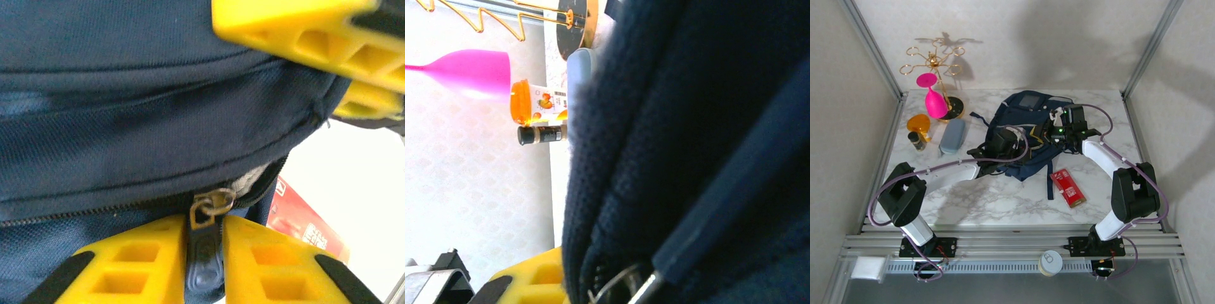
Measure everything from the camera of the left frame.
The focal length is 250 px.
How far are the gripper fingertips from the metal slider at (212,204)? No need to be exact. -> Roughly 2 centimeters.
